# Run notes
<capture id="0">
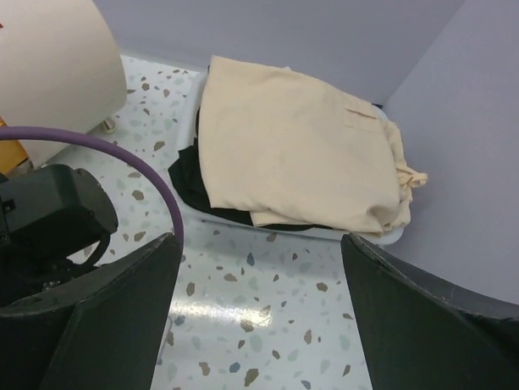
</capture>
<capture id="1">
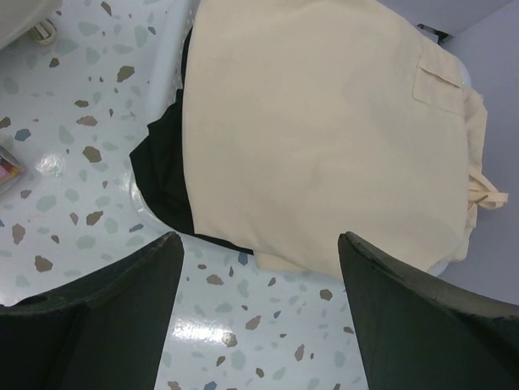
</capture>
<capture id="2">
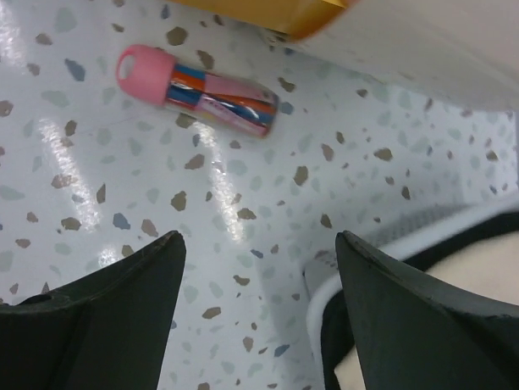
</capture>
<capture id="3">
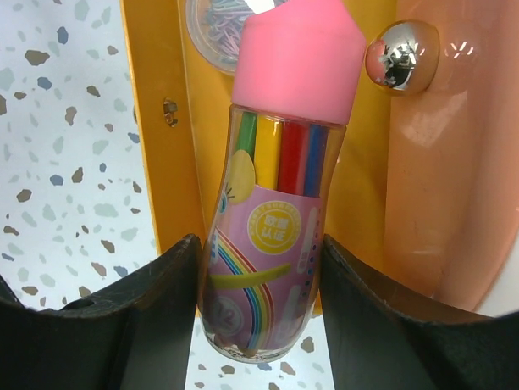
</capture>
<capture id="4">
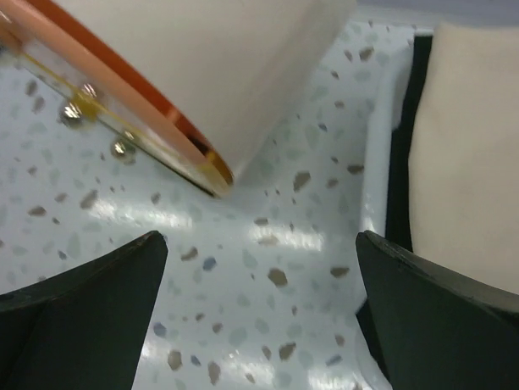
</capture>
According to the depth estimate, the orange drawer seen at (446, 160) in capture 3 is 9.3 cm from the camera.
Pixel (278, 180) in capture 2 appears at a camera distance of 34.8 cm.
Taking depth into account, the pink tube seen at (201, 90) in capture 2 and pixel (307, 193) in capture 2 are 15.7 cm apart.
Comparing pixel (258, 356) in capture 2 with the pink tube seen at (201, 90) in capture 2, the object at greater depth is pixel (258, 356) in capture 2.
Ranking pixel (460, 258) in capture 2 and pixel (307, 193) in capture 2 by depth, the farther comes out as pixel (307, 193) in capture 2.
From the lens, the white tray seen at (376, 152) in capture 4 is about 24.7 cm away.
